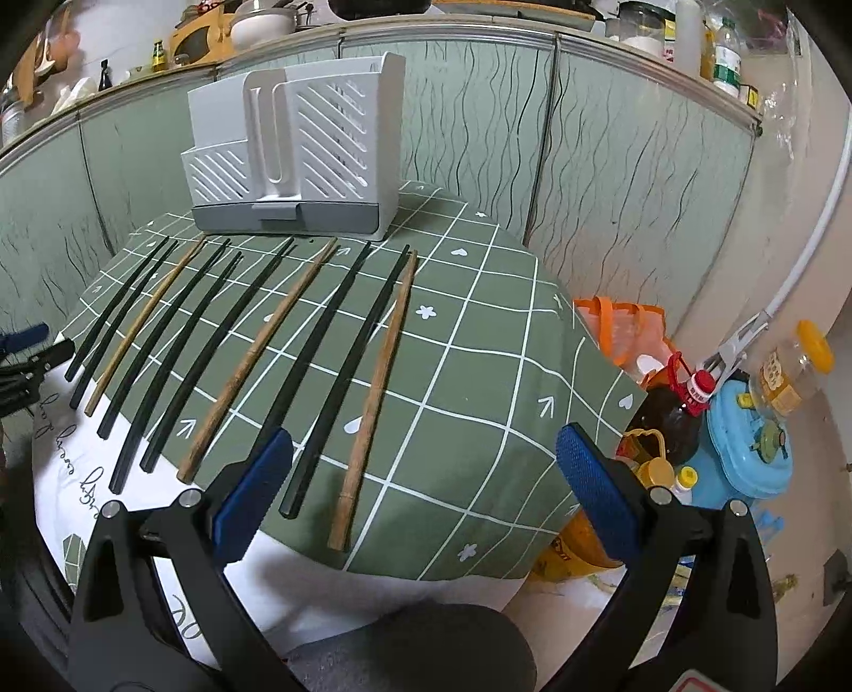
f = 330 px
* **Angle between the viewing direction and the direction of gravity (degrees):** 44
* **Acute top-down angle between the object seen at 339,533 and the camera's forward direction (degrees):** 5
